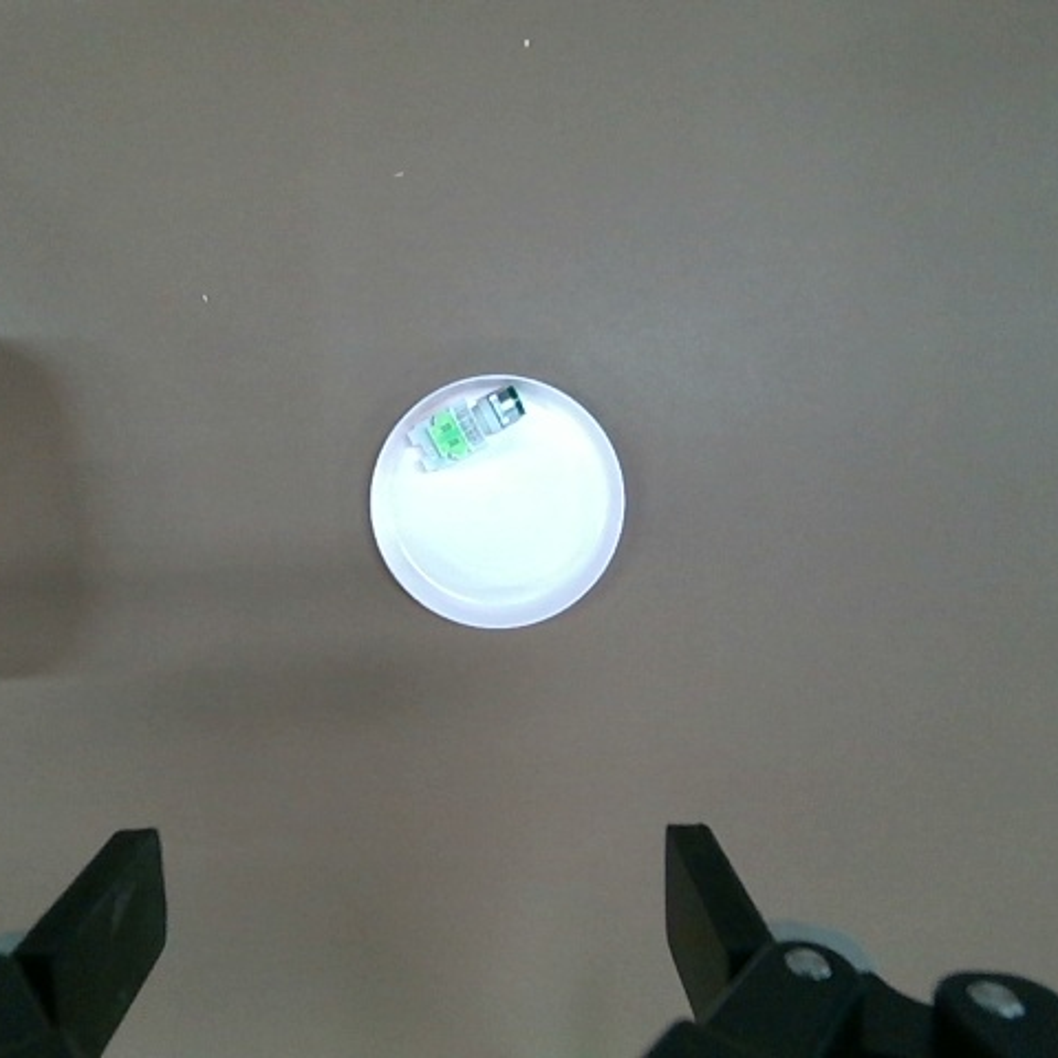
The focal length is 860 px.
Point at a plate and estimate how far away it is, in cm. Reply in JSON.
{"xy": [501, 538], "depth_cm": 63.9}
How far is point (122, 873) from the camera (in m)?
0.13
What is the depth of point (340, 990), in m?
0.68
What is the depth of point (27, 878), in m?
0.68
